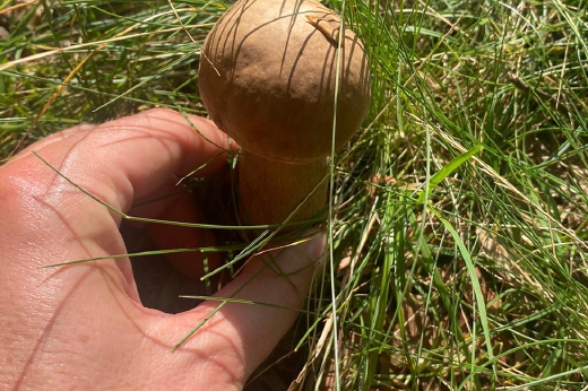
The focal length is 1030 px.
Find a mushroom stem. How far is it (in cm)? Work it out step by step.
Pixel: (280, 190)
Endpoints: (240, 190), (327, 190)
Apparent size = 327 - 240 = 87 px
Physical size ~ 3.1 cm
Depth = focal length * physical size / apparent size = 1030 * 3.1 / 87 = 36.7 cm
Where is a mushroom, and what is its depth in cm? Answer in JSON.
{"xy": [283, 98], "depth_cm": 31.2}
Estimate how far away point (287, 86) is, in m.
0.311
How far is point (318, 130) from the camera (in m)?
0.319
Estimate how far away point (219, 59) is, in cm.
31.9
